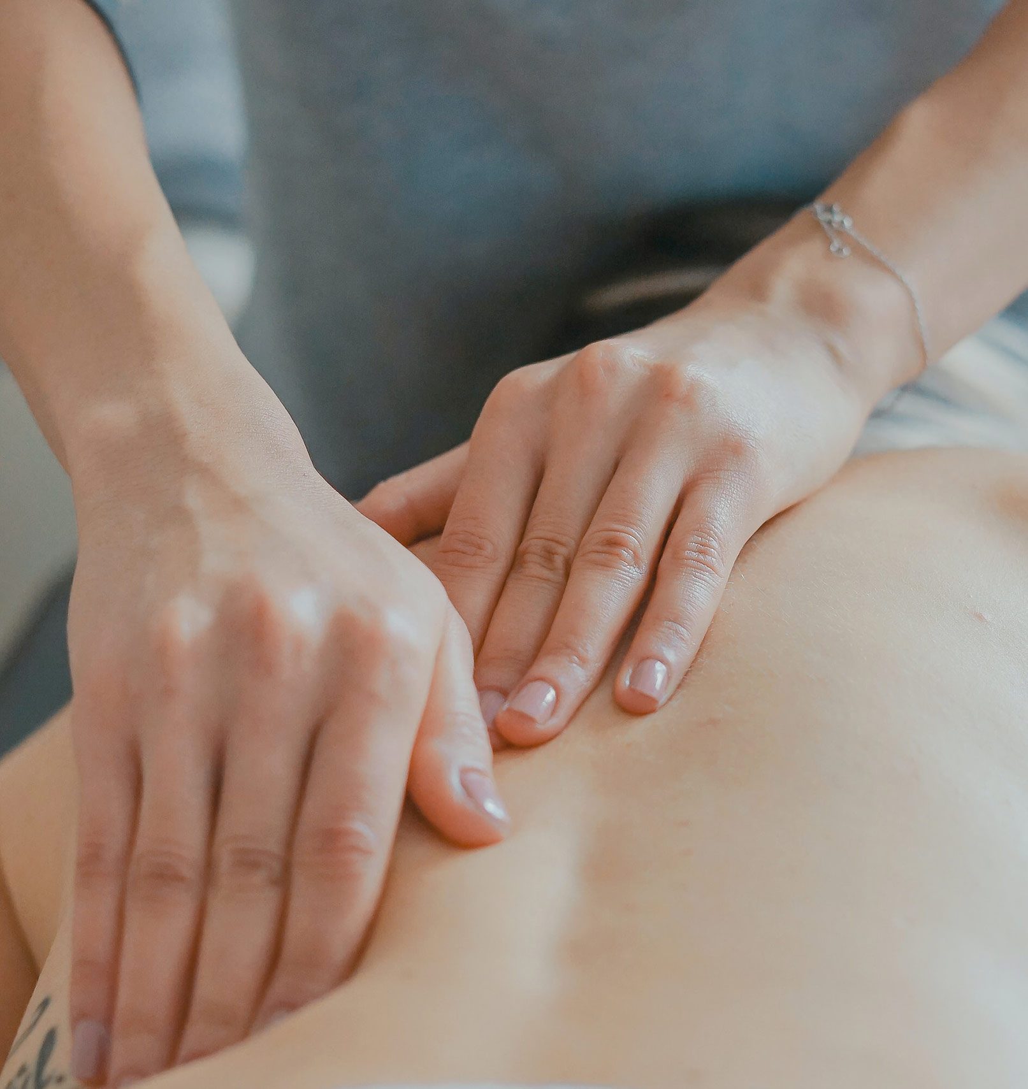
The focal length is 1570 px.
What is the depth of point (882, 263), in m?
0.441
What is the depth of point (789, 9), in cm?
50.1
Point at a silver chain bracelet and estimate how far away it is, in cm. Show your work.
Pixel: (842, 248)
Endpoints: (816, 201), (929, 362)
Size in pixels = √((929 − 816)² + (362 − 201)²) = 197 px
True size ≈ 5.6 cm
Depth = focal length × true size / size in pixels = 1570 × 5.6 / 197 = 44.6 cm
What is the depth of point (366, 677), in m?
0.296
